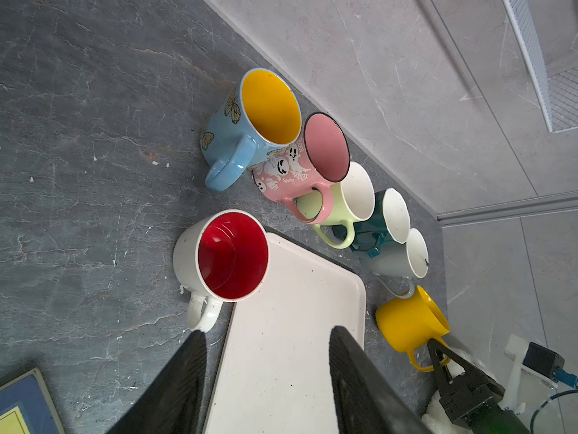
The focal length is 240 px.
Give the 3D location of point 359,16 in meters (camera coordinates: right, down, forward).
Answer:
(0.115, -0.310, 0.400)

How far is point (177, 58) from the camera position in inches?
12.45

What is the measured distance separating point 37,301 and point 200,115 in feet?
0.84

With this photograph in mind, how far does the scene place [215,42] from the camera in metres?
0.36

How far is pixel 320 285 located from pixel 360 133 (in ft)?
1.22

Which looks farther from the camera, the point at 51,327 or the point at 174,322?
the point at 174,322

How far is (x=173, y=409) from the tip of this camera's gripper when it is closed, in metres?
0.04

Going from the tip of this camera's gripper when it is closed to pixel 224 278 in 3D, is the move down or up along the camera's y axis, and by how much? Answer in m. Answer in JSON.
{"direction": "down", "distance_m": 0.023}

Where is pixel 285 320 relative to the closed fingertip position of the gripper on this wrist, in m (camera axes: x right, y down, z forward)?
(0.002, 0.093, 0.262)

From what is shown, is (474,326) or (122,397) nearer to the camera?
(122,397)

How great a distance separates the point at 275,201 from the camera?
385 millimetres

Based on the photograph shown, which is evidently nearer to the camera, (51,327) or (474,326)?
(51,327)

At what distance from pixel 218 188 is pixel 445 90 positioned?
1.601ft

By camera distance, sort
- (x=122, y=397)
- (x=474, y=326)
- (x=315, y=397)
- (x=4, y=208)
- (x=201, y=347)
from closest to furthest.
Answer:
(x=201, y=347)
(x=4, y=208)
(x=122, y=397)
(x=315, y=397)
(x=474, y=326)

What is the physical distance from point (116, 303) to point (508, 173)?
0.86 metres

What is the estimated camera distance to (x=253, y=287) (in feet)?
0.81

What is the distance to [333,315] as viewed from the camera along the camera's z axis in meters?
0.42

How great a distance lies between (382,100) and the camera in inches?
20.75

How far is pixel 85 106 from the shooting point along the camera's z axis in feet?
0.78

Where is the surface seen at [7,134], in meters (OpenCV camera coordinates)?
(-0.255, -0.069, 0.195)

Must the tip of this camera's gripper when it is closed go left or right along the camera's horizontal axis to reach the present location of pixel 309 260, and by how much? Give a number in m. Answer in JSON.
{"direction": "right", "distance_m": 0.039}

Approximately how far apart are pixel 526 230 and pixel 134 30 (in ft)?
3.21

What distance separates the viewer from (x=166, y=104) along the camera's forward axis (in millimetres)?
295

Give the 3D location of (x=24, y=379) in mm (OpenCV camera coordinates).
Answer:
(-203, 116, 173)

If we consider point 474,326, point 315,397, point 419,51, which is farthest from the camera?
point 474,326

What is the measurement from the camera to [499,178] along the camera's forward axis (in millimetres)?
680

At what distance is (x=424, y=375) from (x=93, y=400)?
2.083 ft
